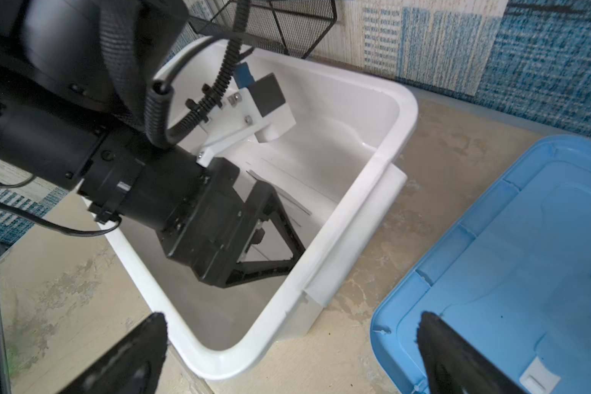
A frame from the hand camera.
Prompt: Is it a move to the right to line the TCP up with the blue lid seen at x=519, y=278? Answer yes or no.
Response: Yes

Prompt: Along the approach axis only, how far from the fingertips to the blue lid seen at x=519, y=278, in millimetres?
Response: 127 mm

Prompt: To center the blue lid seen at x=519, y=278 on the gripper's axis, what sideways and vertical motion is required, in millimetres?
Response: 230 mm to the right and 109 mm down

